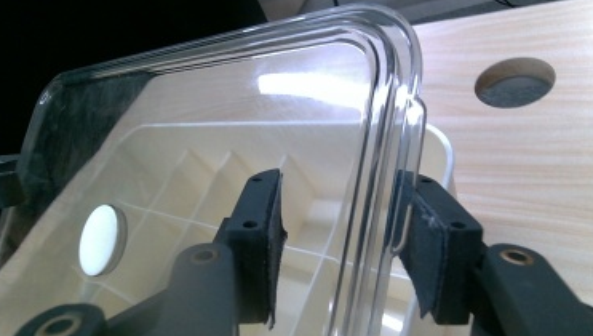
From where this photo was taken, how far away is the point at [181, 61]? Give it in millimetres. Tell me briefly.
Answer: Looking through the camera, the point at [181, 61] is about 200 millimetres away.
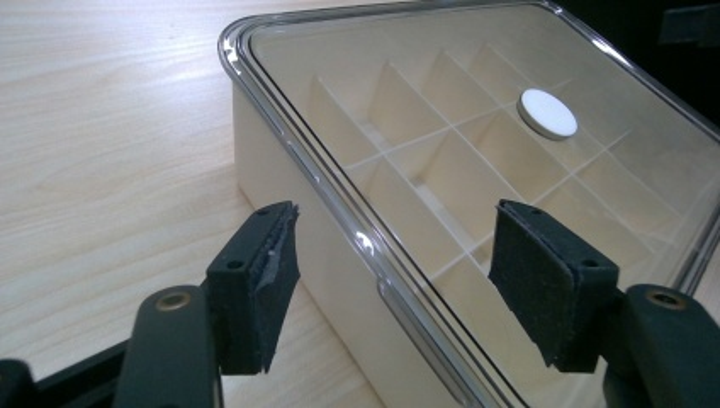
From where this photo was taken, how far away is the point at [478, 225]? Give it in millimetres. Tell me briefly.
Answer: Looking through the camera, the point at [478, 225] is about 228 millimetres away.
